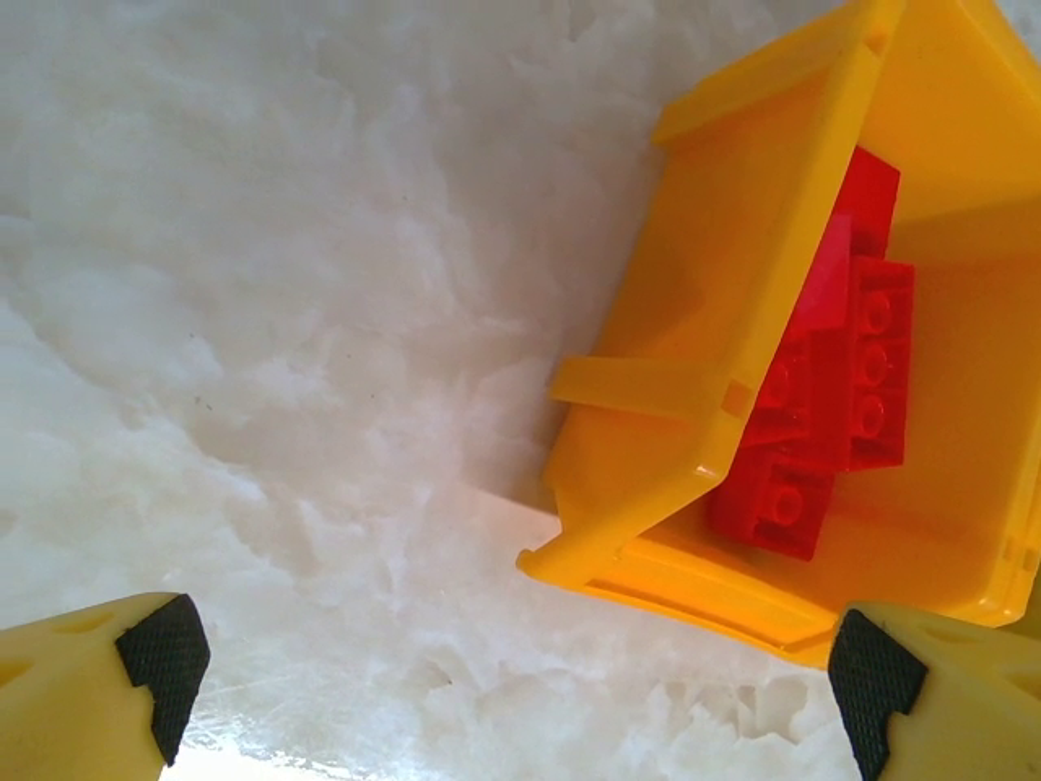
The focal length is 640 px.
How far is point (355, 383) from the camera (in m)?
0.177
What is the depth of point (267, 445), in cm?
16.9
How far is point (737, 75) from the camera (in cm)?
18.7
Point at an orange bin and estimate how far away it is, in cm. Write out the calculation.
Pixel: (923, 82)
Edge pixels: (779, 41), (779, 654)
Size in pixels = 654 - 41 = 613 px
Real size ≈ 18.7 cm
Distance = focal length · real size / size in pixels = 640 · 18.7 / 613 = 19.5 cm
